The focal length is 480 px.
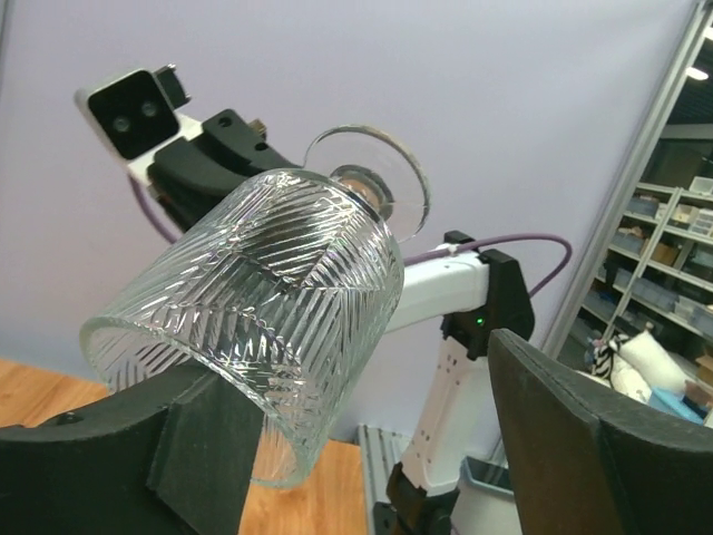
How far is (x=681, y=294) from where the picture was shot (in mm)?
4192

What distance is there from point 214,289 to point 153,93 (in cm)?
19.9

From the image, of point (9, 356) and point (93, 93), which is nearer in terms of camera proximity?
point (93, 93)

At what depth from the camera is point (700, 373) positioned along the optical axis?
3799mm

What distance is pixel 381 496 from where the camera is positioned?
2.490ft

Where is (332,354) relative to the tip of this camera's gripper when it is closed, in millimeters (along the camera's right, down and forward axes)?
(-14, 6, -5)

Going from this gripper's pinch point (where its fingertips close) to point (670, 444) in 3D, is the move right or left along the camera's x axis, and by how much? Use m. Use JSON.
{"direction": "right", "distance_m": 0.032}

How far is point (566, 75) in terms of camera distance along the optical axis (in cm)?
78.1

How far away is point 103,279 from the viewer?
2.754 feet

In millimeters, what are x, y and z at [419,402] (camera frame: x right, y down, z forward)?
(125, 267, 941)

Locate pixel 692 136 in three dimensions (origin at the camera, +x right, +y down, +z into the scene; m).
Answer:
(3.444, -1.345, 4.720)

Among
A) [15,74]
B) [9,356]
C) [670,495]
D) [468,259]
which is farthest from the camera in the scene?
[9,356]

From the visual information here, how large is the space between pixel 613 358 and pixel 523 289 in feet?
13.701

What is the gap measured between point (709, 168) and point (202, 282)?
18.389 ft

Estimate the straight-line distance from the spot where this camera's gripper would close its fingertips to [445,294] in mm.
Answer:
320

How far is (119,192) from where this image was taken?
0.802 metres

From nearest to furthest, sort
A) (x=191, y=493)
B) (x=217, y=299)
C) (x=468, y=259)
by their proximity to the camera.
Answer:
(x=191, y=493)
(x=217, y=299)
(x=468, y=259)

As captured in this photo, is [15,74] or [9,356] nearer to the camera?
[15,74]

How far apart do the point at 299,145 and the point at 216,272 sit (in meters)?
0.689

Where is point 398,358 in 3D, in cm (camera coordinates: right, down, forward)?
(8.0, 17.3, 91.5)

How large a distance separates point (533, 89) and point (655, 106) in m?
0.213

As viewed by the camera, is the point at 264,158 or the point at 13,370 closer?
the point at 264,158

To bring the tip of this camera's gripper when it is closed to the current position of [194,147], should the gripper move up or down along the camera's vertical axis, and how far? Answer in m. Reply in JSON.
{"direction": "up", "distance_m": 0.086}

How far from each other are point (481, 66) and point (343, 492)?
0.712 m

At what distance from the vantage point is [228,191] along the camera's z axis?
246mm

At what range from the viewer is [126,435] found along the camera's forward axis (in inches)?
2.58

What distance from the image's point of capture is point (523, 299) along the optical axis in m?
0.493
